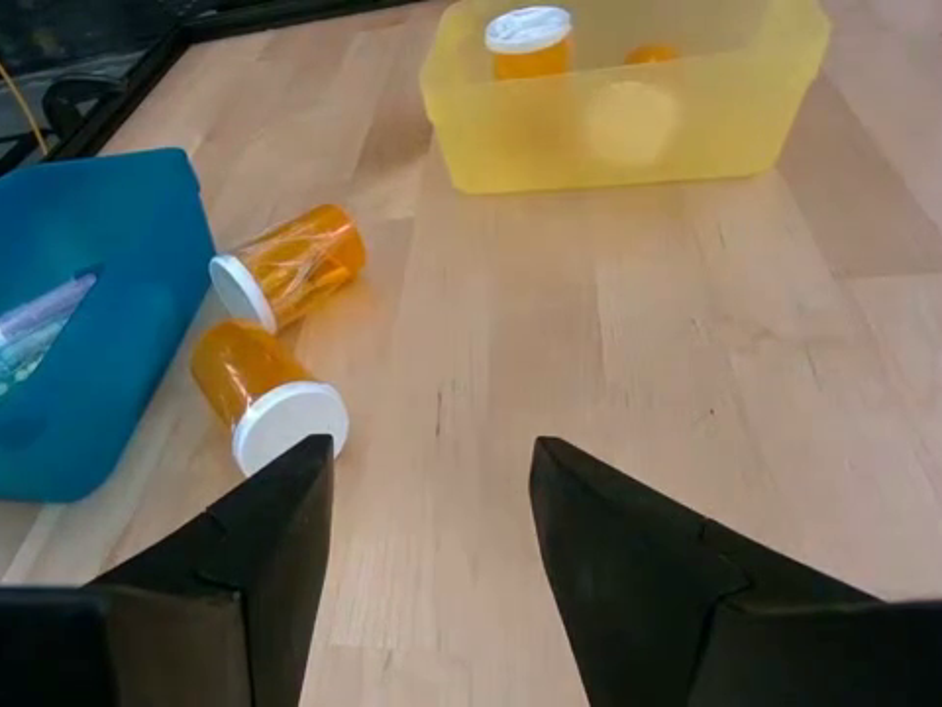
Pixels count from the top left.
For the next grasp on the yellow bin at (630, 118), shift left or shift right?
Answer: Right
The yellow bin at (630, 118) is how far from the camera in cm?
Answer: Around 31.4 cm
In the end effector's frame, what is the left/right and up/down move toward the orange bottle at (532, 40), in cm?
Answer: 7.2 cm right, 10.1 cm up
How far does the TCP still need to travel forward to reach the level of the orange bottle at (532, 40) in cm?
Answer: Around 28.4 cm
